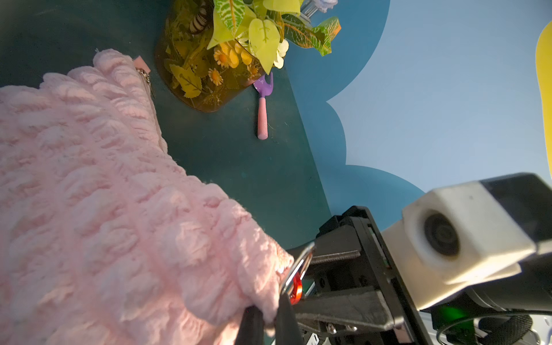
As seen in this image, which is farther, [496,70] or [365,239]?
[496,70]

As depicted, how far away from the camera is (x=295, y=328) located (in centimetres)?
6.8

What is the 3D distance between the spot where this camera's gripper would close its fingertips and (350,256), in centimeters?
7.8

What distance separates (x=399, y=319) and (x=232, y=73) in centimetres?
32.6

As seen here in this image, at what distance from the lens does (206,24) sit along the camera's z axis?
236 millimetres

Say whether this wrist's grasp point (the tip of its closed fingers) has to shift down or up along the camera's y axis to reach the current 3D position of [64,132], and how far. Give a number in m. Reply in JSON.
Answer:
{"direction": "up", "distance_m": 0.079}

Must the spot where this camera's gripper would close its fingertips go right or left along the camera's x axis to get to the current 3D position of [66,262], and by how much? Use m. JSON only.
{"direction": "left", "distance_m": 0.091}

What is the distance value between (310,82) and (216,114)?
1.220 feet

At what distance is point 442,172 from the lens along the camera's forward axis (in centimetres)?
49.4

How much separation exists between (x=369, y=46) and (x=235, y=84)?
42.2 cm

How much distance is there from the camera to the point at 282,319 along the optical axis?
0.238 ft

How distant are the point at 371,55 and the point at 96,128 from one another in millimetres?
619

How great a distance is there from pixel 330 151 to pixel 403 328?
562mm

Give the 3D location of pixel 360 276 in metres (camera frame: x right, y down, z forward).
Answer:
(0.066, 0.065, 0.146)

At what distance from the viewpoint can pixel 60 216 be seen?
91mm

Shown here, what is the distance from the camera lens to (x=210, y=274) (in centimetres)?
8.8

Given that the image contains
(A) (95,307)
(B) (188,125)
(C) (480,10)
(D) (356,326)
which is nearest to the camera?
(A) (95,307)

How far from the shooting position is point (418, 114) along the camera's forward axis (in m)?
0.493

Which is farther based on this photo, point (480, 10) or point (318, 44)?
point (480, 10)

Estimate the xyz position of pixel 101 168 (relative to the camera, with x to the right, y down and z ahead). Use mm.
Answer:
(-93, -8, 105)

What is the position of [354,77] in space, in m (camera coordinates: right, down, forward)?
(0.234, -0.288, 0.552)

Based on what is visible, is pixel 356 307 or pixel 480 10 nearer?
pixel 356 307

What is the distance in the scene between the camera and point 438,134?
48.1 cm

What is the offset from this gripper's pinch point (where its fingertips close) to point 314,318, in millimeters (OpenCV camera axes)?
(27, 29, 27)

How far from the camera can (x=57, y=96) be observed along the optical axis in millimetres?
123

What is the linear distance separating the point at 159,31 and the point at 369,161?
58.2 centimetres

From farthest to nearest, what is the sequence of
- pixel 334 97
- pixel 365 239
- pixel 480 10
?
pixel 334 97, pixel 480 10, pixel 365 239
